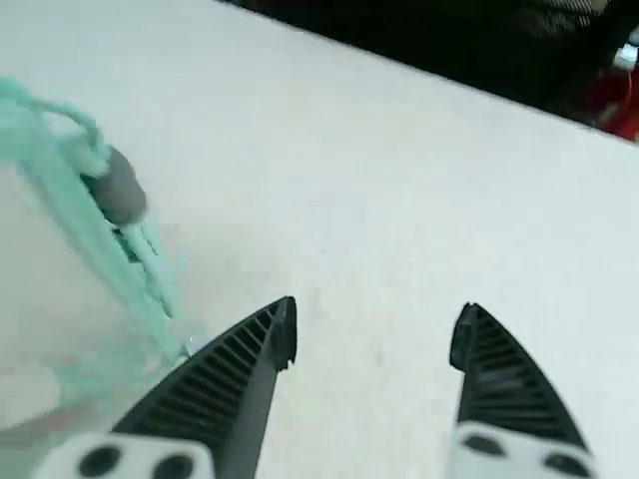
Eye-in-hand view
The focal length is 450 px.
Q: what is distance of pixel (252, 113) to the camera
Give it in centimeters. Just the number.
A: 38.4
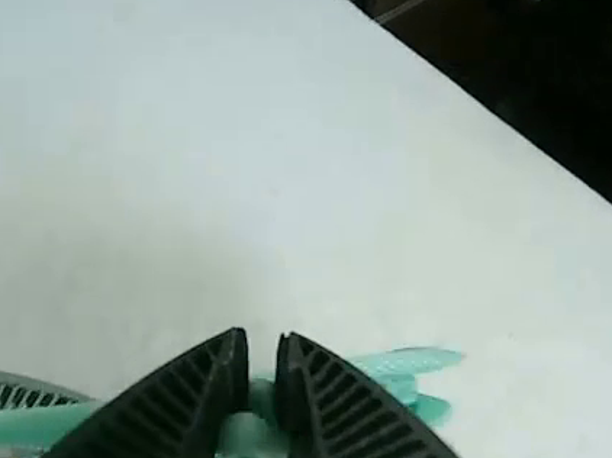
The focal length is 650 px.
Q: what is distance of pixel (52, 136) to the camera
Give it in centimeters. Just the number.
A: 41.8
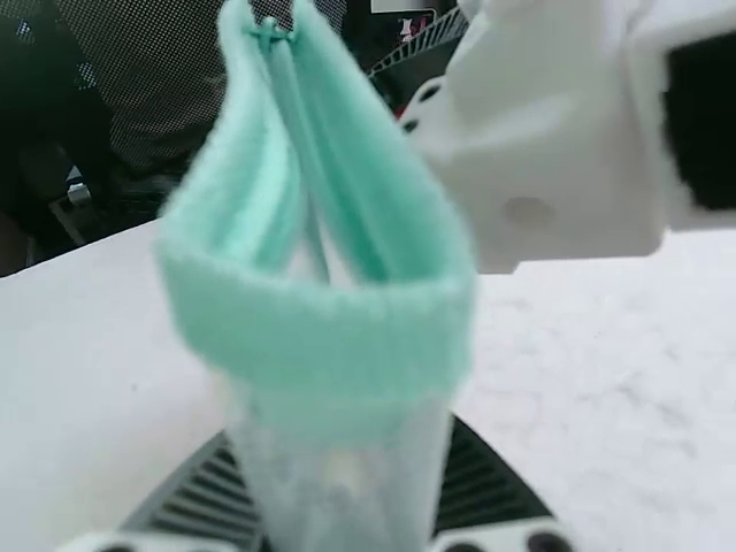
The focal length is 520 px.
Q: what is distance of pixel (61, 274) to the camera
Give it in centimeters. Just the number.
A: 43.5
